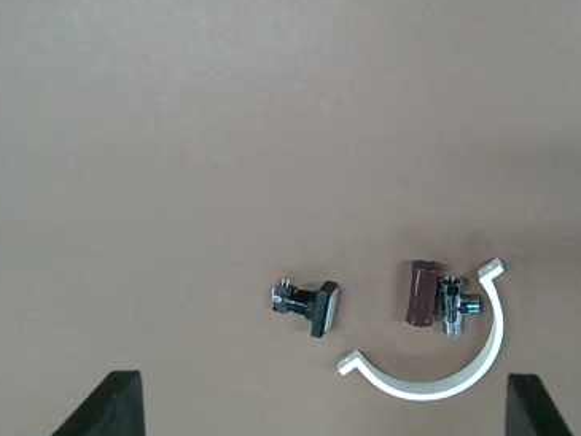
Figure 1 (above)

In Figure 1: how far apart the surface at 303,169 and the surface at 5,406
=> 0.431 m
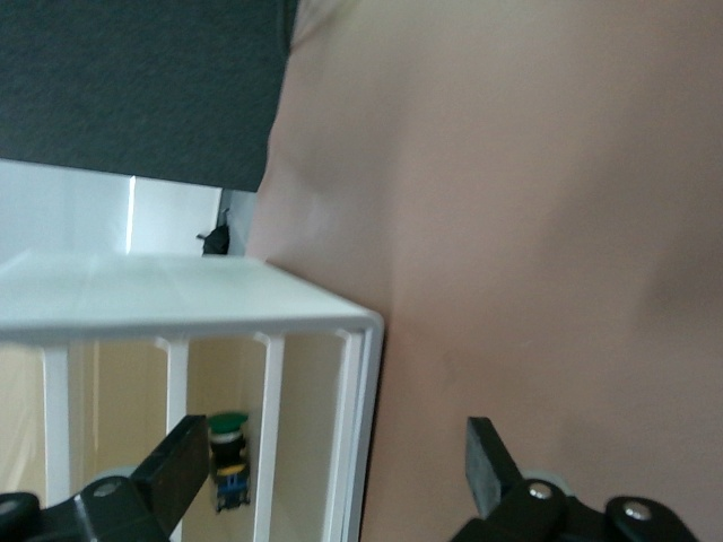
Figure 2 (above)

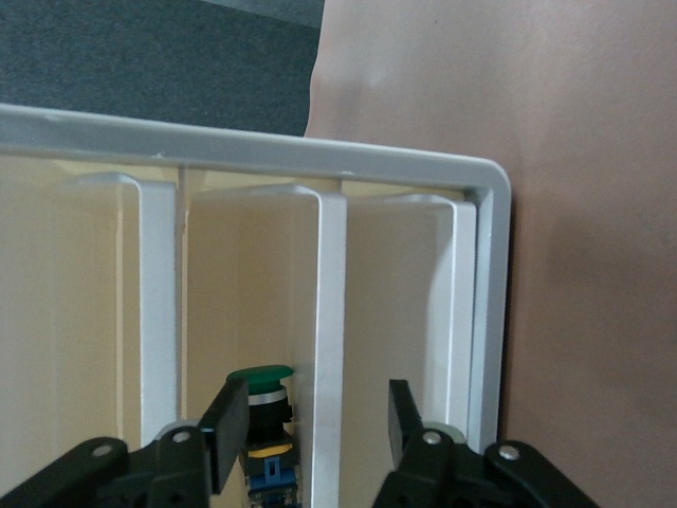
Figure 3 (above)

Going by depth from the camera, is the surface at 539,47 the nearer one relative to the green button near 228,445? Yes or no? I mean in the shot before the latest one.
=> yes
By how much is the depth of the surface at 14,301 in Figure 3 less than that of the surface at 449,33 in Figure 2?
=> 0.113 m
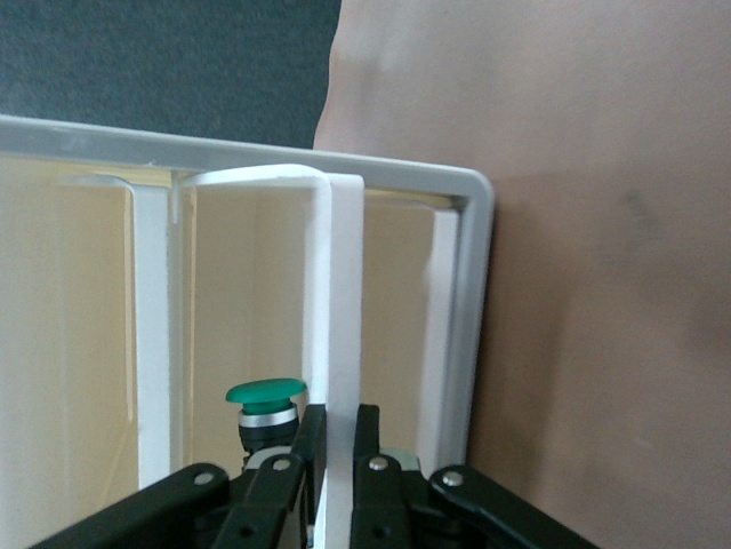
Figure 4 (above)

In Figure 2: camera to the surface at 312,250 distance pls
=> 0.503 m
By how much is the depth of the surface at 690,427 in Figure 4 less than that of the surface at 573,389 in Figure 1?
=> 0.500 m
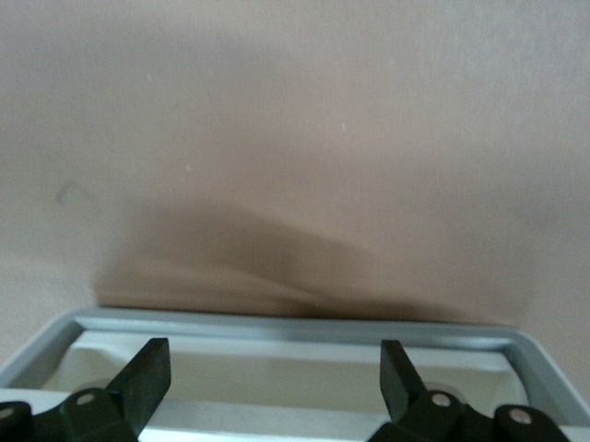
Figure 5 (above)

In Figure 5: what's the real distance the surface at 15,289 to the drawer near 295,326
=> 0.187 m
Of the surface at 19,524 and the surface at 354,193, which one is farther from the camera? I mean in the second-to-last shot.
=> the surface at 19,524
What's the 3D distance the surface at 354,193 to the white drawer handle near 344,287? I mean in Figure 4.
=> 0.030 m
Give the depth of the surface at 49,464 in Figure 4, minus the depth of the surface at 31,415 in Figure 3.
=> 0.042 m
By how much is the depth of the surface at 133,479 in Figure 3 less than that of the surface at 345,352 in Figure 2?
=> 0.257 m
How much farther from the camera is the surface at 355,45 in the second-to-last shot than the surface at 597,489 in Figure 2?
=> 0.262 m
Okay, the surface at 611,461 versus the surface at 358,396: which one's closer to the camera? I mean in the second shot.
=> the surface at 611,461
